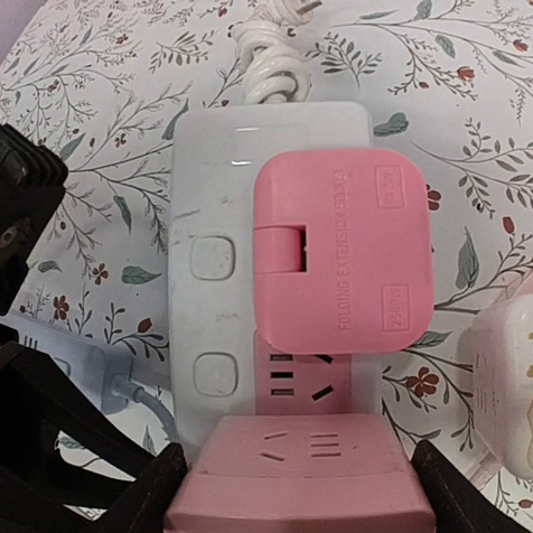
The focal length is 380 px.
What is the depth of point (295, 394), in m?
0.125
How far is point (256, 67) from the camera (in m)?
0.161
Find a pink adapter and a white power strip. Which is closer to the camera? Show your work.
Pink adapter: at (344, 252), depth ~ 11.1 cm
White power strip: at (222, 145), depth ~ 13.4 cm
Depths: 11.1 < 13.4
Closer: pink adapter
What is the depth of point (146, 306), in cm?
22.5
